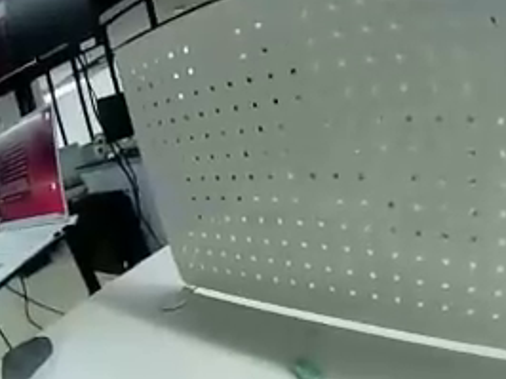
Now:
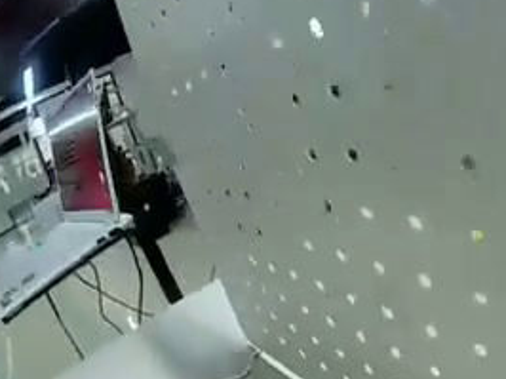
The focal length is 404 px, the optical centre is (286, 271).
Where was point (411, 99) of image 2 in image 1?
[288, 130]
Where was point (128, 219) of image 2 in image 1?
[76, 220]
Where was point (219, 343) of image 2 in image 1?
[163, 289]
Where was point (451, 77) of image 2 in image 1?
[301, 122]
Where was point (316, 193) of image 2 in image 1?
[245, 170]
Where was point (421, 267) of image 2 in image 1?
[292, 193]
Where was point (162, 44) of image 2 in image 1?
[155, 95]
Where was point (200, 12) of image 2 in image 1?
[190, 84]
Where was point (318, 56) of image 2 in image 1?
[252, 113]
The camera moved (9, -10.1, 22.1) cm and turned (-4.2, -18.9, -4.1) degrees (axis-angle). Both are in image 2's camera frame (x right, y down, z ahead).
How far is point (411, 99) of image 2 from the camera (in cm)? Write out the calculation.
In image 1: (288, 130)
Lens distortion: too large to triangulate
Depth ~ 11.9 cm
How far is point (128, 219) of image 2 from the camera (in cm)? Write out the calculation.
In image 1: (76, 220)
Lens distortion: too large to triangulate
Depth ~ 59.4 cm
